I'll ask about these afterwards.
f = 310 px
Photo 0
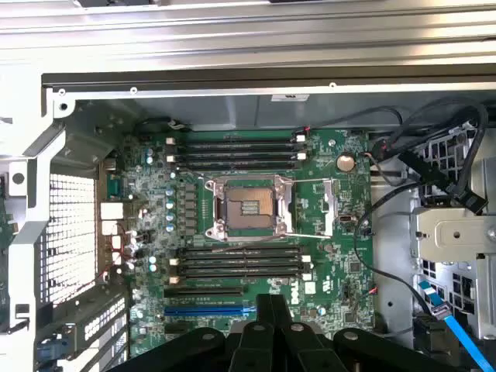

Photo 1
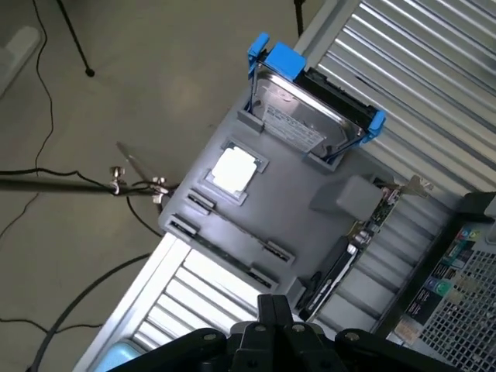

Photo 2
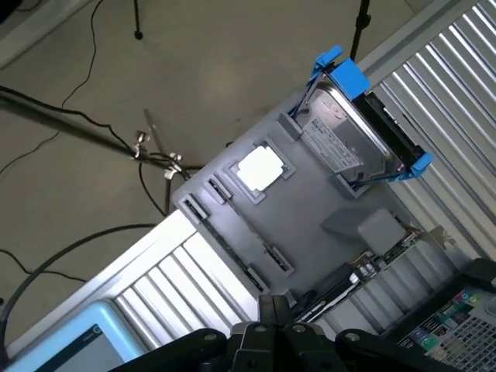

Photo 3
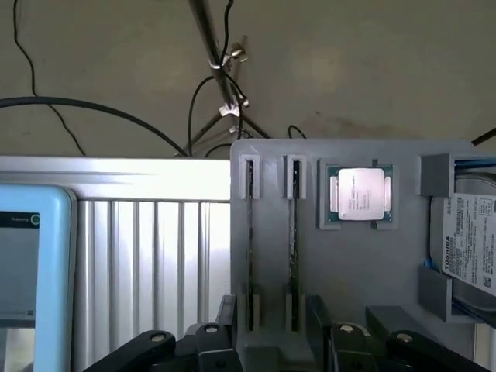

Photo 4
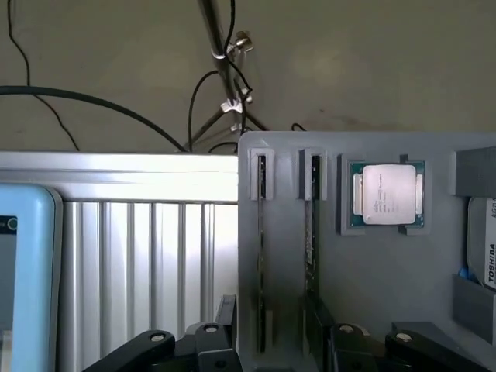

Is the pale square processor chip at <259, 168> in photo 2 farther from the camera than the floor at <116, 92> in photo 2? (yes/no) no
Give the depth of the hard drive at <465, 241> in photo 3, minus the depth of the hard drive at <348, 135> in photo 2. -4.4 centimetres
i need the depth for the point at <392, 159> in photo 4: 22.2 centimetres
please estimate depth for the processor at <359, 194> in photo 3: 24.5 centimetres
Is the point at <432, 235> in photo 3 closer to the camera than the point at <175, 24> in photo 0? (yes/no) yes
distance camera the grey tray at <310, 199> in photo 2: 37.0 centimetres
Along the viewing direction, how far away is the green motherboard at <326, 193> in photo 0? 31.0 centimetres
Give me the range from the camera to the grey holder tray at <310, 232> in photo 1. 36.8 centimetres
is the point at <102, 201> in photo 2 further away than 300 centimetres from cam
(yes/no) no
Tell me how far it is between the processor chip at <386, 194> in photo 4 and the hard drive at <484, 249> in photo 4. 7.3 centimetres
